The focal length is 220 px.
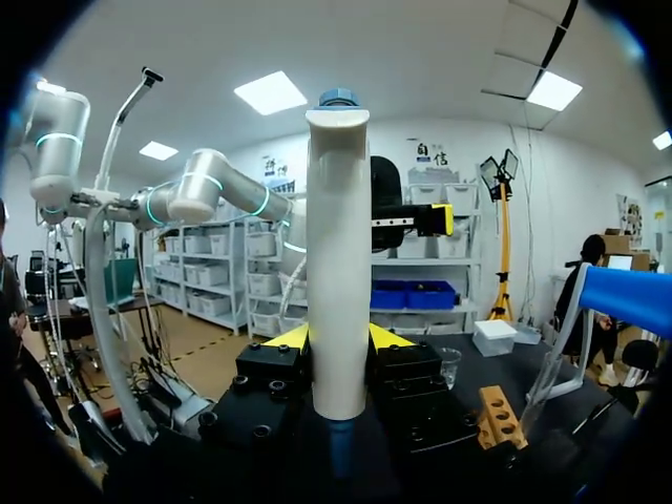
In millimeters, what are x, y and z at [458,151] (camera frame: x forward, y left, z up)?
(2135, -1357, 1080)

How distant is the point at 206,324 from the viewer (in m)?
2.443

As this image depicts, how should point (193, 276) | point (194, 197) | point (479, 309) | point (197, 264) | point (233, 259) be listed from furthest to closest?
point (197, 264) → point (193, 276) → point (233, 259) → point (479, 309) → point (194, 197)

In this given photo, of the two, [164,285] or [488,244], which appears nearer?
[488,244]

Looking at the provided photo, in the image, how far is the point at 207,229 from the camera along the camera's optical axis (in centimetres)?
293.3

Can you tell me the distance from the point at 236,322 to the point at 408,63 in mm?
3237

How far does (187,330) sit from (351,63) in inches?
134.62

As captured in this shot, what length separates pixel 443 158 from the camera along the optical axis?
2.188m

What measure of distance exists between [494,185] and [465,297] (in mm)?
1216

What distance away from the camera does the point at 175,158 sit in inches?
117.36

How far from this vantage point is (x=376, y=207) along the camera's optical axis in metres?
0.251

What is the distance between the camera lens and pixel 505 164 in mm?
1285

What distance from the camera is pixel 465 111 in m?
1.939

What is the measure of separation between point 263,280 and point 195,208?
184.3cm

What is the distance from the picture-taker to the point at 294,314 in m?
2.194

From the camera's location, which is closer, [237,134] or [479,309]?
[479,309]

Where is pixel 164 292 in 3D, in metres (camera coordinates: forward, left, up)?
(2.913, 3.088, -0.825)

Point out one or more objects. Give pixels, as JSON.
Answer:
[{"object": "pipette", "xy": [338, 305]}, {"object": "rack", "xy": [499, 415]}]
